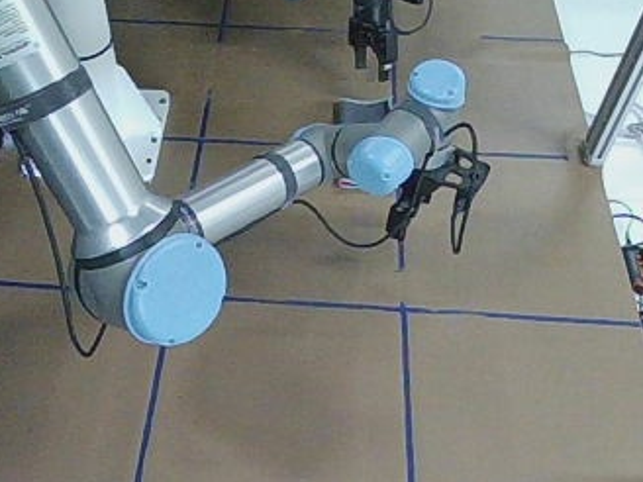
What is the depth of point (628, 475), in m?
1.06
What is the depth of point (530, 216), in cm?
136.5
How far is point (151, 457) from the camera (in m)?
1.08
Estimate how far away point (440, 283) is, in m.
1.27
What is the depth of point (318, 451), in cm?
108.6
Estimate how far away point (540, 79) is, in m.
1.60
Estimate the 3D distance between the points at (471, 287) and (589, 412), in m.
0.29
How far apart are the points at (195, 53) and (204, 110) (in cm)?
20.3
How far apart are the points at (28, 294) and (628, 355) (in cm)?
100.9
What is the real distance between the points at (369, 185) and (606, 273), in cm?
57.2
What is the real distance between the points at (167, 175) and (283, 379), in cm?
51.1
